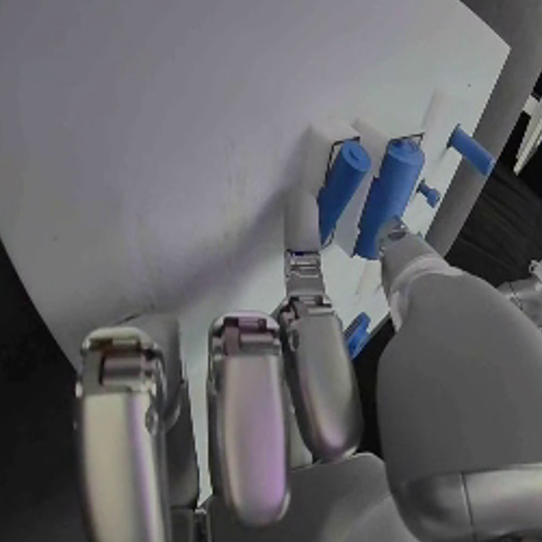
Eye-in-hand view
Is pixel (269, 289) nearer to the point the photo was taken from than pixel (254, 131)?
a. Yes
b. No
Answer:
b. No
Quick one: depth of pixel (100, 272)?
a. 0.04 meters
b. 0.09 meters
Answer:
b. 0.09 meters
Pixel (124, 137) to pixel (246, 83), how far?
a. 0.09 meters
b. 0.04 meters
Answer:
b. 0.04 meters
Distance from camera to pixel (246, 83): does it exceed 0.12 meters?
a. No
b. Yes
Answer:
a. No
